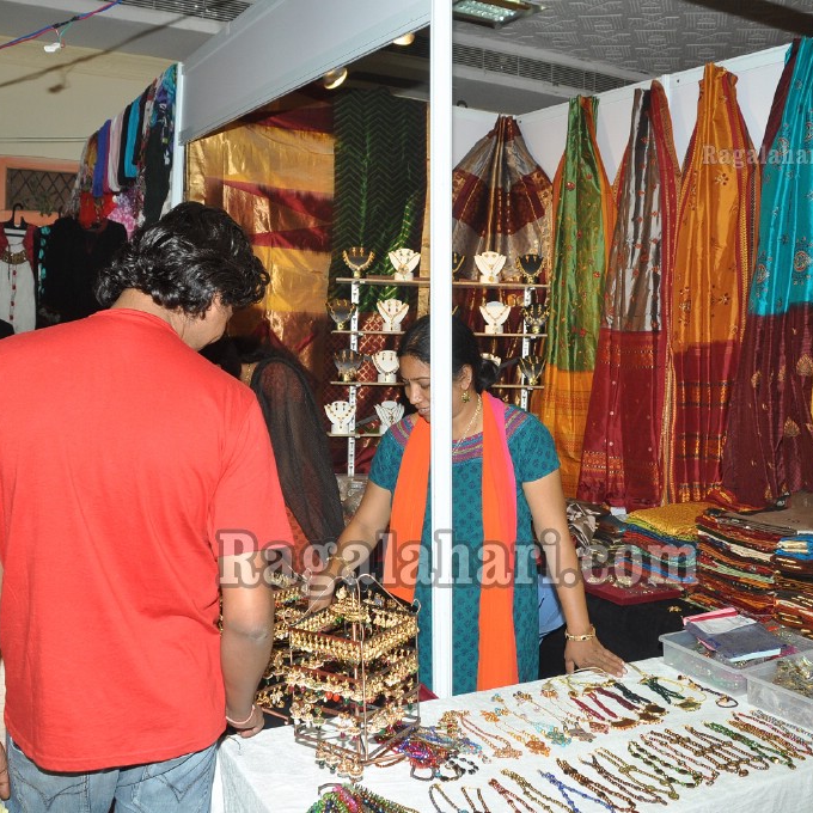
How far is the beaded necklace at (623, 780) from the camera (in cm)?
152.6
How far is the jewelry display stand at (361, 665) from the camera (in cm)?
161.7
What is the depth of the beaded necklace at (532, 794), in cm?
149.7
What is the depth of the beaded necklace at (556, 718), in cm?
174.3
